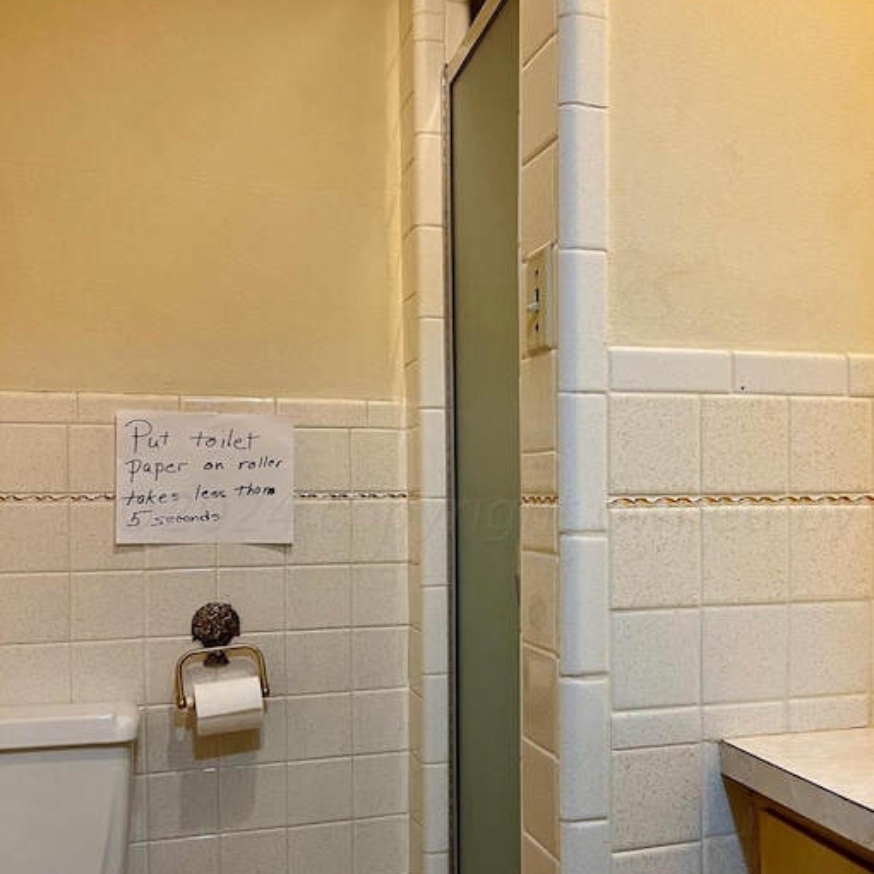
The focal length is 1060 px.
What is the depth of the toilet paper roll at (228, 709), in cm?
177.3
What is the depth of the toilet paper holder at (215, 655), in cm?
185.4
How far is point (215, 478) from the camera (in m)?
1.841
